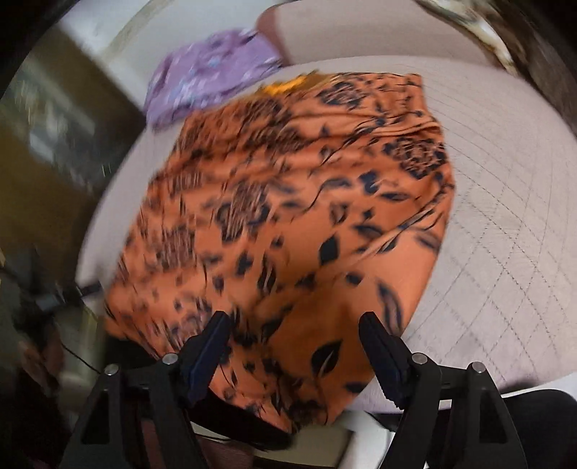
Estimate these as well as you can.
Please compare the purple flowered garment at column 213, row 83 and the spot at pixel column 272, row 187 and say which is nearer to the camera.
The spot at pixel column 272, row 187, I think.
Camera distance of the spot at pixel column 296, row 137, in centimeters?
The depth is 26.3 centimeters.
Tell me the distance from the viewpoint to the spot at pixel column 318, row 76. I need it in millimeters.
Its depth is about 335 millimeters.
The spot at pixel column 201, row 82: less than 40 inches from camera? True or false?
true
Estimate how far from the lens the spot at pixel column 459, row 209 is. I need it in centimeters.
The spot at pixel column 459, row 209 sits about 17.7 centimeters away.
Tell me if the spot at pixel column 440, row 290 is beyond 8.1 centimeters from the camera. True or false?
true
